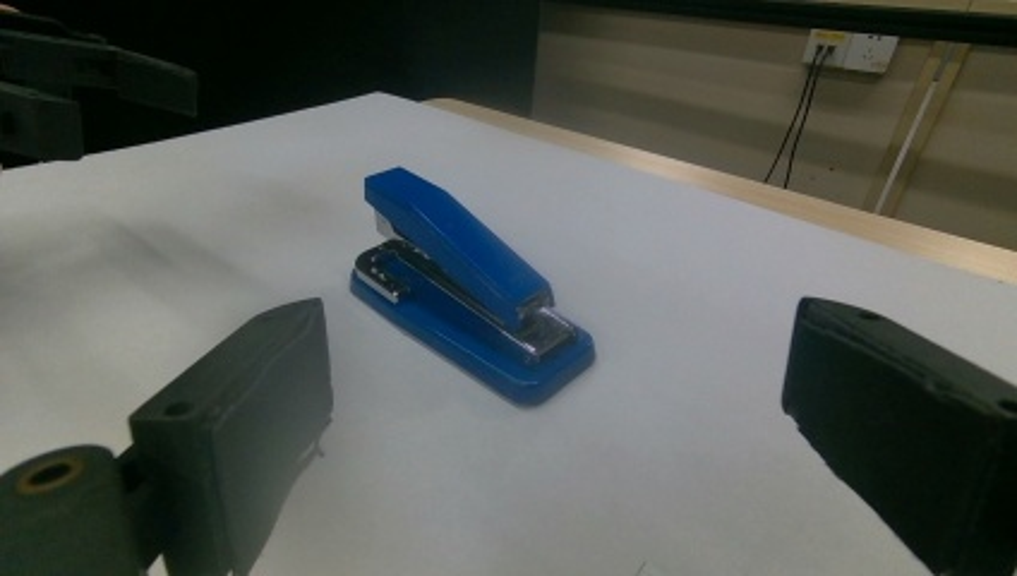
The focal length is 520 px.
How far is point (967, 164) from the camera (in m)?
1.145
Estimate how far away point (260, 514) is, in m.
0.069
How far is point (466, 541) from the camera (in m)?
0.163
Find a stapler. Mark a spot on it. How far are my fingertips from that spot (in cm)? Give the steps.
Where the fingertips would meet: at (548, 317), depth ≈ 11.2 cm
Stapler: at (442, 279), depth ≈ 24.5 cm
Forward = object depth − fingertip depth = 24.5 − 11.2 = 13.3 cm
Right of the fingertips ≈ -3.9 cm
Down from the fingertips ≈ -1.0 cm
Total distance = √(forward² + right² + down²) = √(13.3² + (-3.9)² + (-1.0)²) = 13.9 cm
